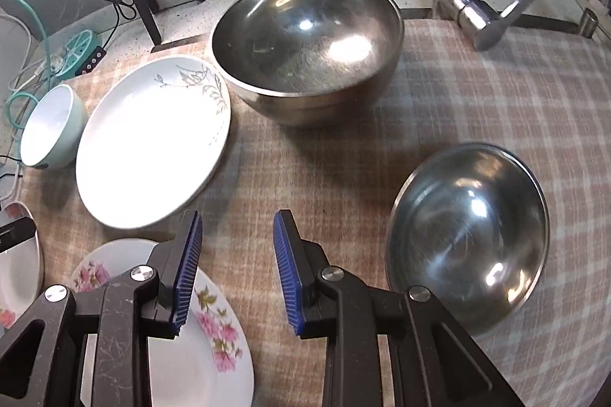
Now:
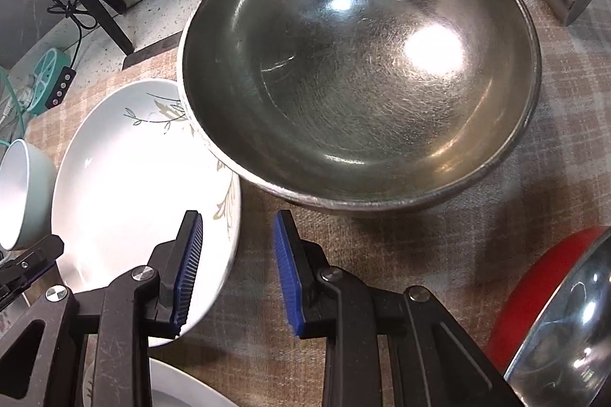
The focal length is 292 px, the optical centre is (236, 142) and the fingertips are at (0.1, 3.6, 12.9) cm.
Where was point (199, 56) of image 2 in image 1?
[219, 43]
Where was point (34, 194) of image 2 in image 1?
[70, 126]
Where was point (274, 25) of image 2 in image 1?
[265, 32]
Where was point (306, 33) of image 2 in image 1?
[283, 39]
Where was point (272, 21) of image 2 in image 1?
[264, 30]
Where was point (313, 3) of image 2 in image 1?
[290, 22]
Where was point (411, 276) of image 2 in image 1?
[332, 188]
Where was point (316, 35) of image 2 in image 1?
[289, 41]
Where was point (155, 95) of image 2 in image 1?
[182, 67]
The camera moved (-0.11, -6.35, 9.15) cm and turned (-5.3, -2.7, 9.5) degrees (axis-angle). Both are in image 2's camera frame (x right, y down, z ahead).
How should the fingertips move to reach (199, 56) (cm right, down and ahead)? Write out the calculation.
Same point in image 1: (219, 43)
Lens distortion: too large to triangulate
Depth by eye ≈ 12.1 cm
Right of the camera ≈ -1.6 cm
Down from the camera ≈ -3.7 cm
Offset = (right, down, depth) − fingertips = (-1.6, -3.7, 12.1) − (0.1, 3.6, 12.9) = (-1.7, -7.3, -0.8) cm
Between the fingers? no
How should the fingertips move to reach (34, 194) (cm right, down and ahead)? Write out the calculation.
Same point in image 1: (70, 126)
Lens distortion: too large to triangulate
Depth by eye ≈ 20.1 cm
Right of the camera ≈ -17.1 cm
Down from the camera ≈ 4.4 cm
Offset = (right, down, depth) − fingertips = (-17.1, 4.4, 20.1) − (0.1, 3.6, 12.9) = (-17.2, 0.8, 7.2) cm
Between the fingers? no
